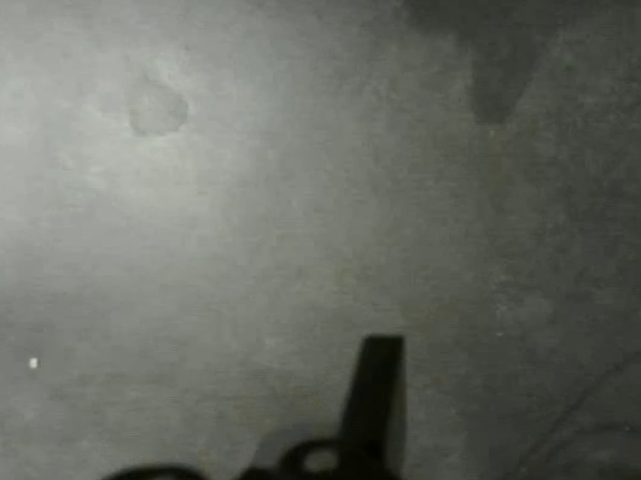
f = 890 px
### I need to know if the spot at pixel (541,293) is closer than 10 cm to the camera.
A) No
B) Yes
A

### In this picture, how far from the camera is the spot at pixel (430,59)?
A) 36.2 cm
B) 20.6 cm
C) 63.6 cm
B

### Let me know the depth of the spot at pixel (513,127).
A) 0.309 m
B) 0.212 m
B

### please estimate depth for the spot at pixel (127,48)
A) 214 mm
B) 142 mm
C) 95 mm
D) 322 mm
A

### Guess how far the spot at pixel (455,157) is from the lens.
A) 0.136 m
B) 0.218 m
B

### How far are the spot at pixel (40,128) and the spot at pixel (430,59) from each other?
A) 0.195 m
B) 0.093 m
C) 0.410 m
B

